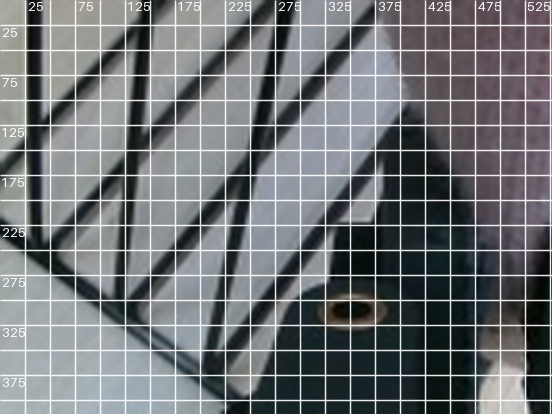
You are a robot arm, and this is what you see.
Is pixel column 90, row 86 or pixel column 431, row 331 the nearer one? Pixel column 431, row 331.
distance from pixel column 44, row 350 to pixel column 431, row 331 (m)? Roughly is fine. 0.20 m.
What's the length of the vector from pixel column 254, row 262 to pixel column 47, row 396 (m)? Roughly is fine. 0.07 m.
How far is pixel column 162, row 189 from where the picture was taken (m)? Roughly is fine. 0.27 m.
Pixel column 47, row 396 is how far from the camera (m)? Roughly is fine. 0.25 m.
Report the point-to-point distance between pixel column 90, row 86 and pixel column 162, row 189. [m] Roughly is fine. 0.05 m.
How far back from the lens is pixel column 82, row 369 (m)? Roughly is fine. 0.26 m.
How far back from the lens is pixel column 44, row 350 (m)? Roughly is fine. 0.26 m.
